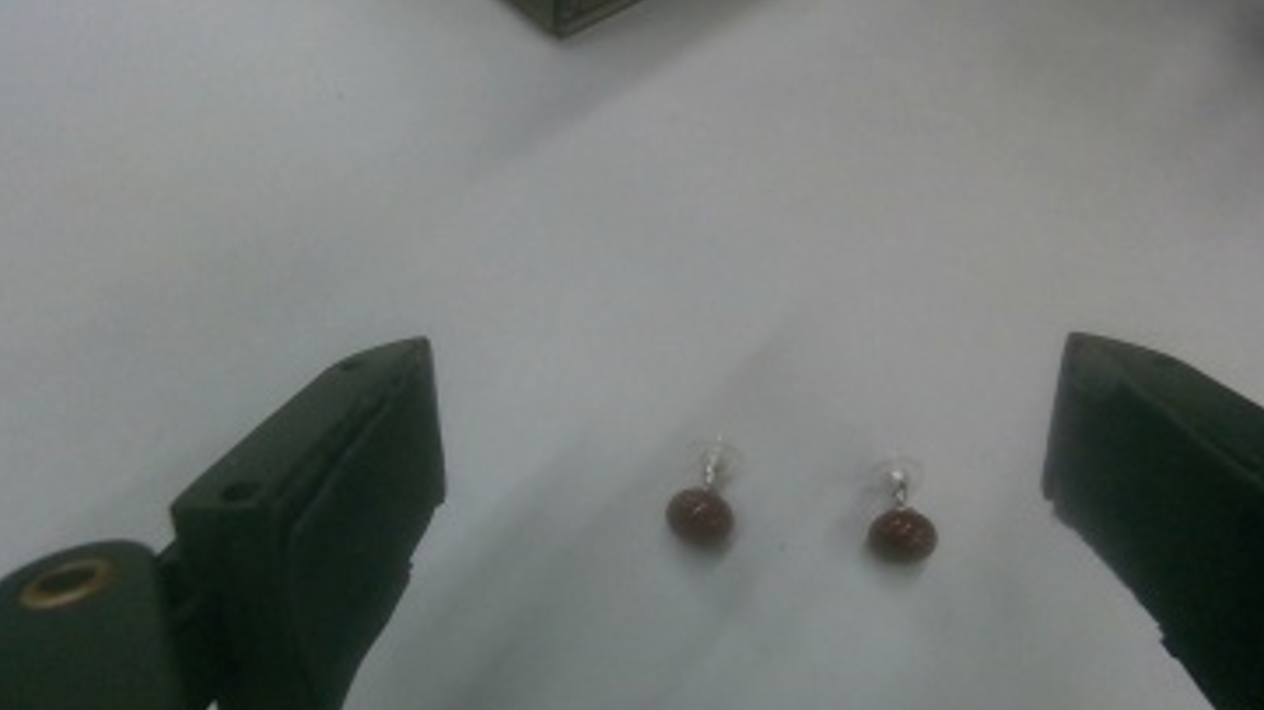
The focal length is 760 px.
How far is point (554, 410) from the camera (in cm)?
13.9
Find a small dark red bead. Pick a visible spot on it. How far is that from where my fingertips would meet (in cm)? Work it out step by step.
Where the fingertips would meet: pixel (737, 372), depth ≈ 11.2 cm
Small dark red bead: pixel (702, 519), depth ≈ 12.7 cm
Ahead = object depth - fingertip depth = 12.7 - 11.2 = 1.5 cm
Right of the fingertips ≈ -0.5 cm
Down from the fingertips ≈ 2.6 cm
Total distance = √(ahead² + right² + down²) = √(1.5² + (-0.5)² + 2.6²) = 3.0 cm
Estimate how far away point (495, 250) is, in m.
0.157
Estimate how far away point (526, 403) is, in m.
0.140
